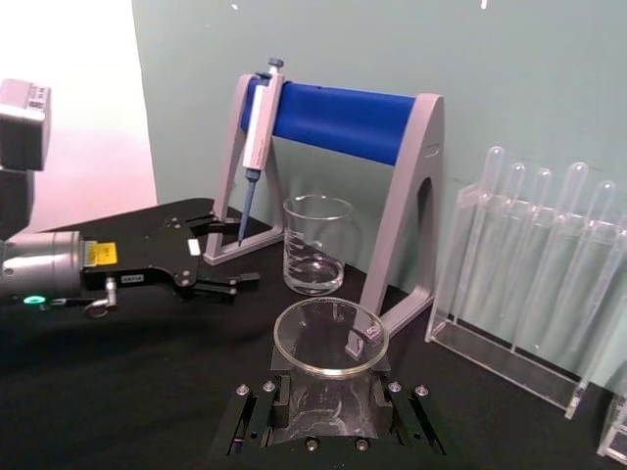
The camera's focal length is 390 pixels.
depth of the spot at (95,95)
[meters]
~0.868 meters
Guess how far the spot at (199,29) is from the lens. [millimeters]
~714 millimeters
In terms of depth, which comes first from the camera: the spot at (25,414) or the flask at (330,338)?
the flask at (330,338)
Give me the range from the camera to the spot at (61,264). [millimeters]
~301 millimeters
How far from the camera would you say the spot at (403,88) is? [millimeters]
~466 millimeters
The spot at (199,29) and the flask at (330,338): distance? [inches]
~28.4 inches
